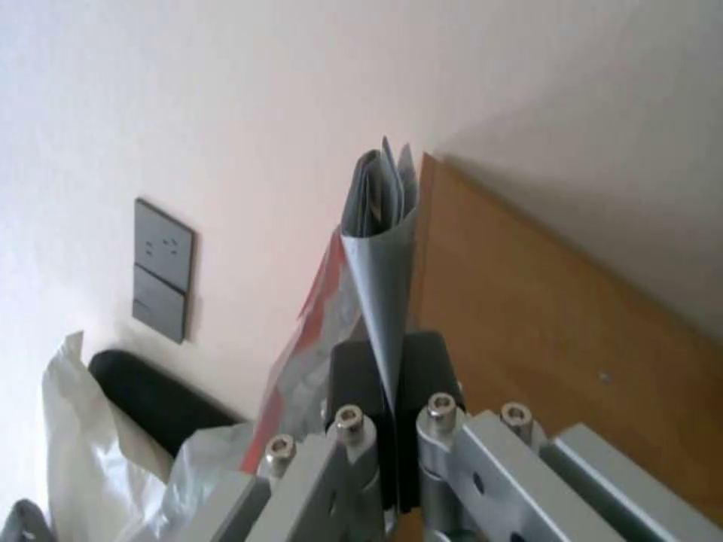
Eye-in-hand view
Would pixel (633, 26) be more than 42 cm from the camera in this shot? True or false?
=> false
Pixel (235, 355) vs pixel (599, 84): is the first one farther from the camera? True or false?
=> true
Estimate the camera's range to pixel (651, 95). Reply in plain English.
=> That's 32.6 cm.
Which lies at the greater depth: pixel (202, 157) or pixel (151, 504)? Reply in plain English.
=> Pixel (151, 504) is the farther one.
